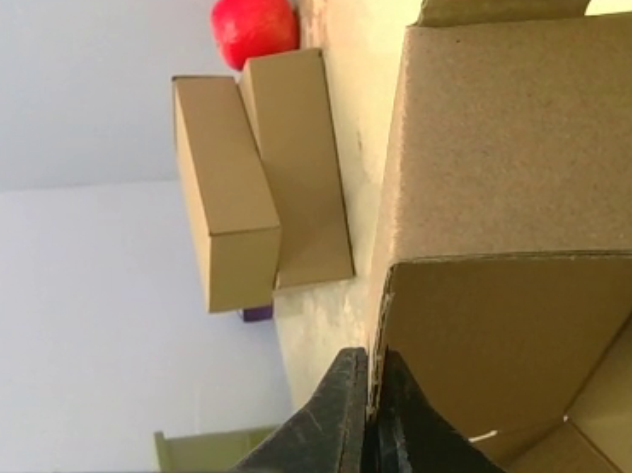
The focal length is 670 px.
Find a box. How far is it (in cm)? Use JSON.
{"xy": [258, 164], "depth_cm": 50.7}
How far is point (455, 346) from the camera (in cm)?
18.7
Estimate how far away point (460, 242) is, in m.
0.10
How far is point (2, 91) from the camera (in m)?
0.69
